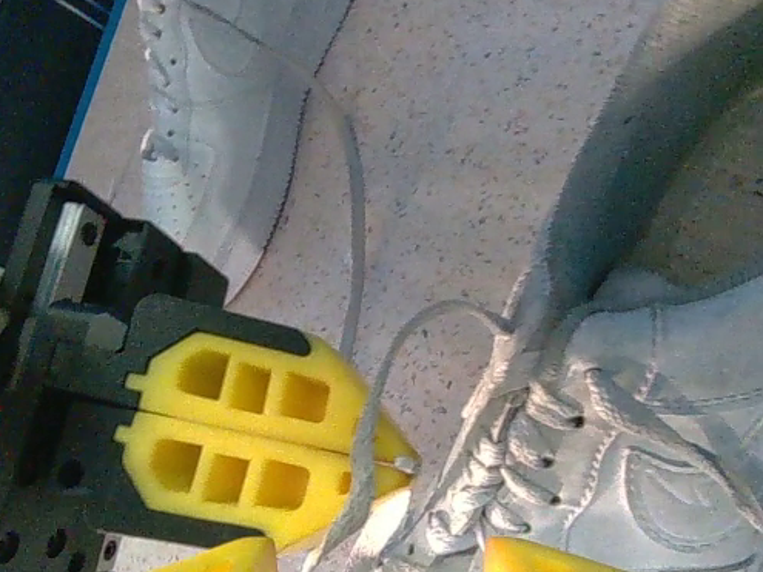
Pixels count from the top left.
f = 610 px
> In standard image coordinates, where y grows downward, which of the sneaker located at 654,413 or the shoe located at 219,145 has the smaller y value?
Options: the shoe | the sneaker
the shoe
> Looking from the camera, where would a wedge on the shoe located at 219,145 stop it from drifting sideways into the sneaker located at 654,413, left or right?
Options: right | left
right
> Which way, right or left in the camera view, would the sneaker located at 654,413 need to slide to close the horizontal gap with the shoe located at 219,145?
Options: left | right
left
